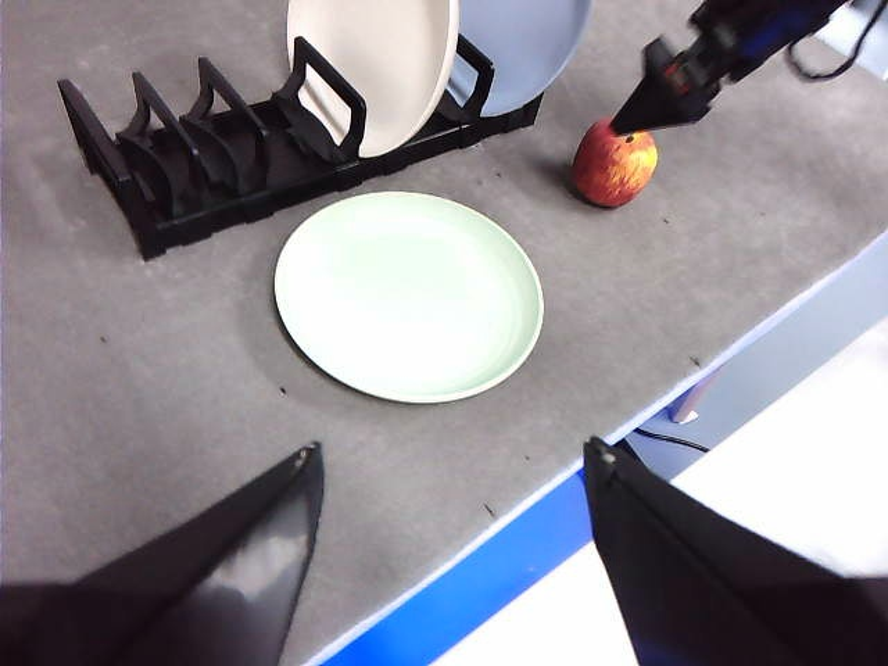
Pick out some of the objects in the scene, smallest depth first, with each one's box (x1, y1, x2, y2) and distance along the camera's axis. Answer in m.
- white plate: [275, 193, 544, 402], 0.488 m
- black dish rack: [58, 36, 543, 259], 0.510 m
- white plate: [287, 0, 459, 157], 0.521 m
- red apple: [572, 118, 658, 207], 0.563 m
- white plate: [448, 0, 591, 117], 0.595 m

